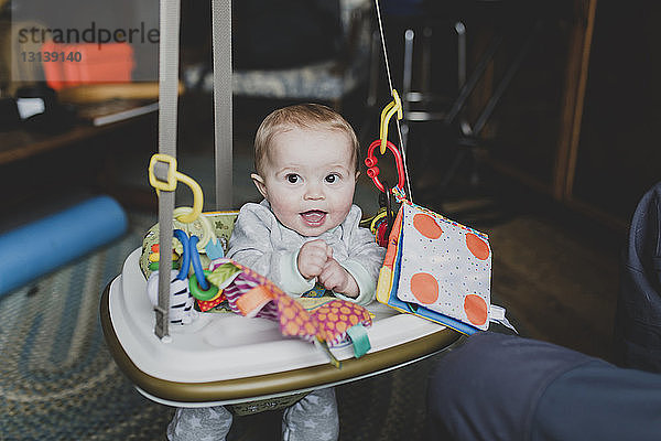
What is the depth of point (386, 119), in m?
0.87
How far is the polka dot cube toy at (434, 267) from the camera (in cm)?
83.6
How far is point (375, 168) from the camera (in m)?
0.93
